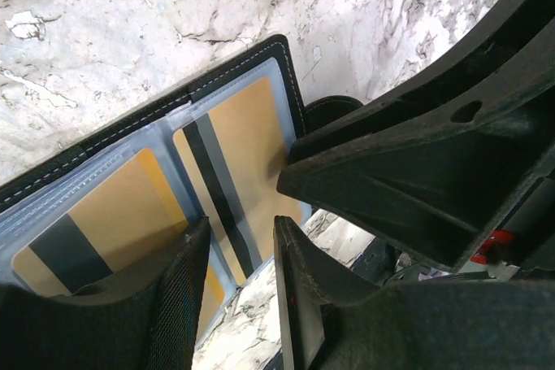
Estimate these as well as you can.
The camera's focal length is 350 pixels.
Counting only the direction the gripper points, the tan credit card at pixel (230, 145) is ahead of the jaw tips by 2.4 centimeters.
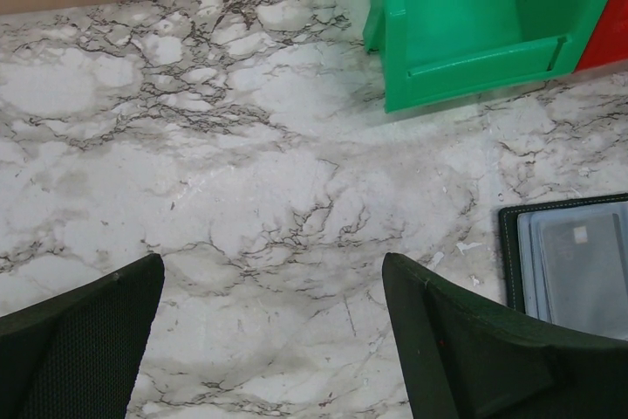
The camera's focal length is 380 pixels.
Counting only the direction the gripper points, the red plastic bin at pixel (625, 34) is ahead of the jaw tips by 14.1 centimeters.
